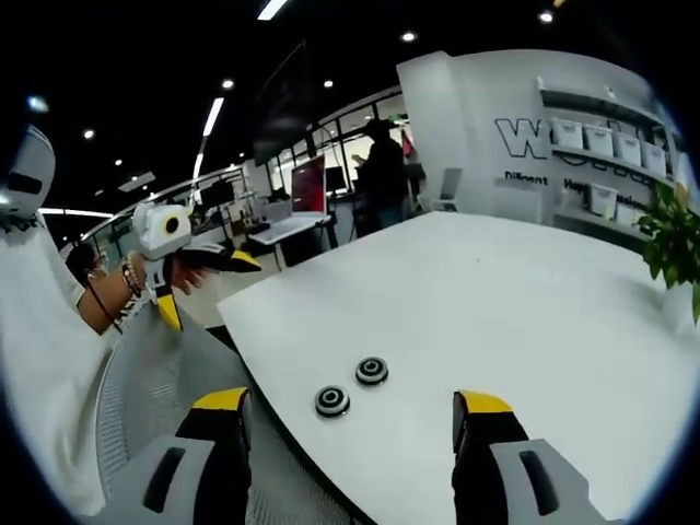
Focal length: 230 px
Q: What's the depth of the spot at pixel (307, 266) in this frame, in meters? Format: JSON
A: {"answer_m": 0.724}
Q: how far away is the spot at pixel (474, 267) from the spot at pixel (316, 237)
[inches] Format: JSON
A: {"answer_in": 69.8}
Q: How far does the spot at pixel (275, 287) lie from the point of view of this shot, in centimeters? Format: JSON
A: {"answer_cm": 62.5}
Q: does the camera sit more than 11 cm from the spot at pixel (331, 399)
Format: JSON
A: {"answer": true}
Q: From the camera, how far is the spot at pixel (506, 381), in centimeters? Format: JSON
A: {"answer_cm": 23.5}
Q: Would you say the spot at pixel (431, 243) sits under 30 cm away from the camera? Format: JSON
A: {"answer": false}
